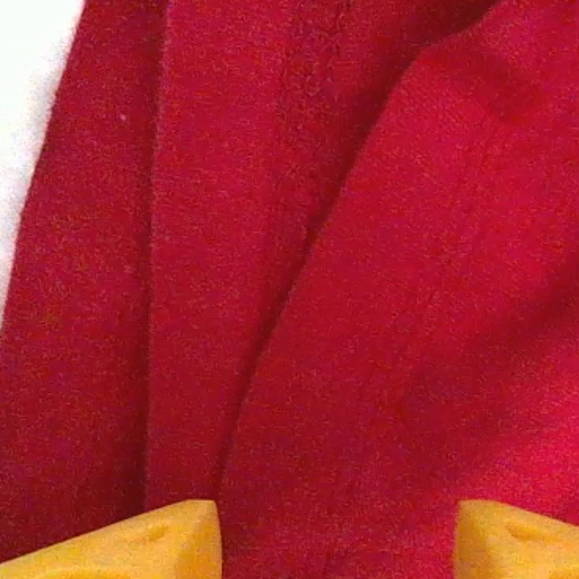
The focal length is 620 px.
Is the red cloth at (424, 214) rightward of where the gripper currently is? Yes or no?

Yes

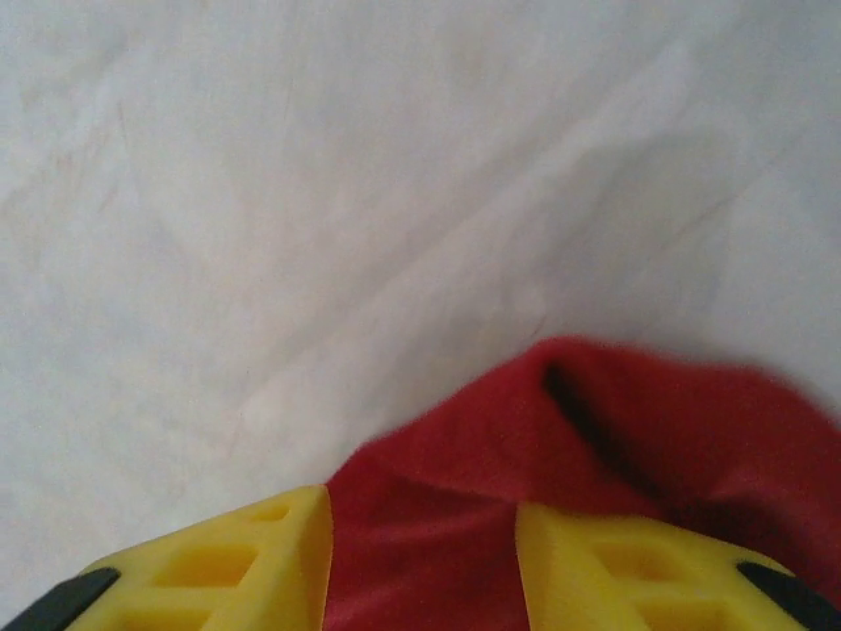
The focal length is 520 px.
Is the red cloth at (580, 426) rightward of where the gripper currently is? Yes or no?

Yes

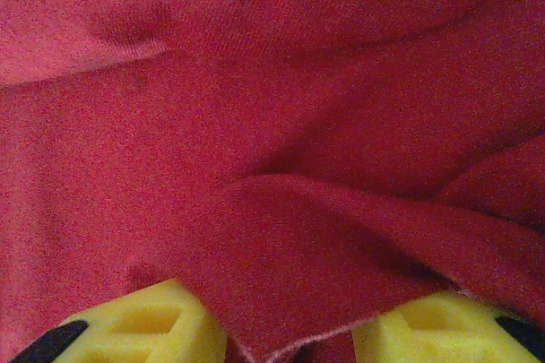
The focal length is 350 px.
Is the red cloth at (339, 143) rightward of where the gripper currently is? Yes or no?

Yes

